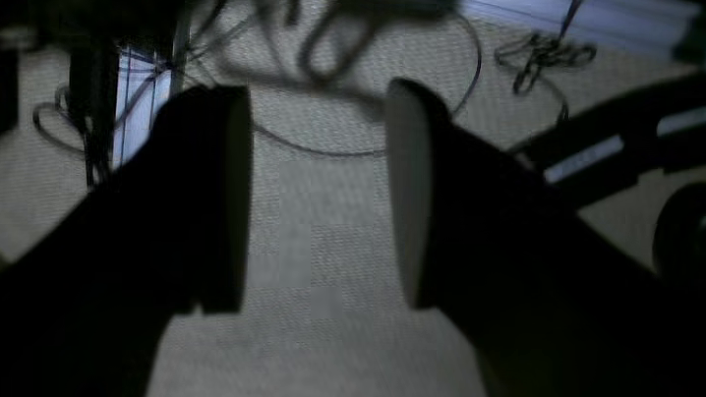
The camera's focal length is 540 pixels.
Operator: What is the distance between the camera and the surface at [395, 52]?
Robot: 75.3 centimeters
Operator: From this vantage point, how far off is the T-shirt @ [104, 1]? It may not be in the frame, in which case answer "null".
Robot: null
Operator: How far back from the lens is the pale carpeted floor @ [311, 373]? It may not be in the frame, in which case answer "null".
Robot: 112.3 centimeters
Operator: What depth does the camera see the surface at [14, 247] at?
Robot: 98.6 centimeters
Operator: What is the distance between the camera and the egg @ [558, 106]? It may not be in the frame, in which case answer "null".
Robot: null
